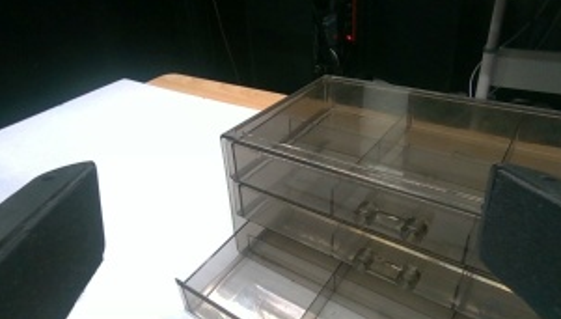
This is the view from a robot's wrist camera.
Kindly provide the distance between the point at 498,299 and the point at 263,284. [m]
0.144
What's the distance to the point at 263,284 from the camera position (m)?
0.287
From the camera, how far is the point at 191,241 (m)?
0.330
Tell me if the point at 261,32 is nearer to the camera than 3 metres.
Yes.
